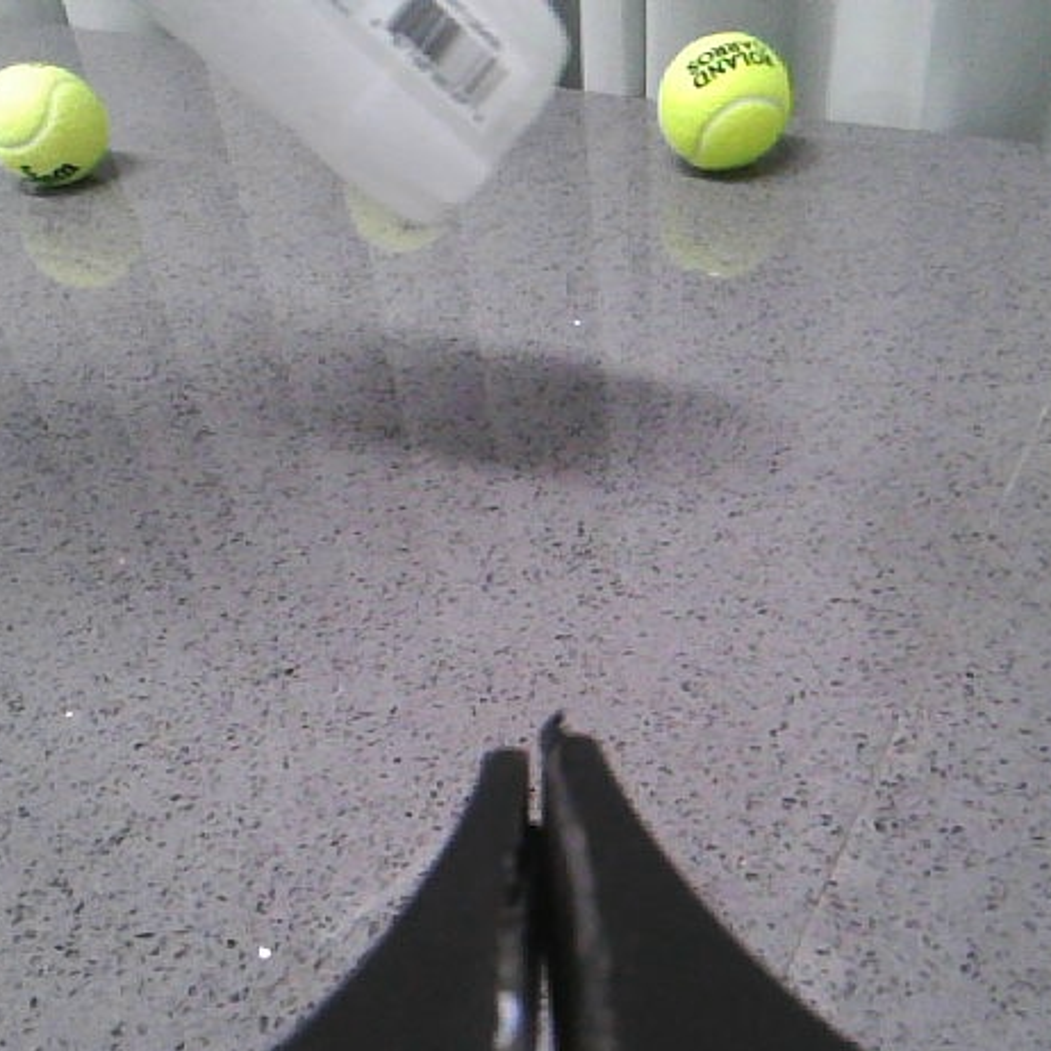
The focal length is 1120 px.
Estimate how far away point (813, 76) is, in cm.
65.7
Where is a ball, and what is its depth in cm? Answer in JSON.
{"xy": [724, 96], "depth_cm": 55.6}
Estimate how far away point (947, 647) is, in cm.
32.5
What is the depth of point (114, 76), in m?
0.82
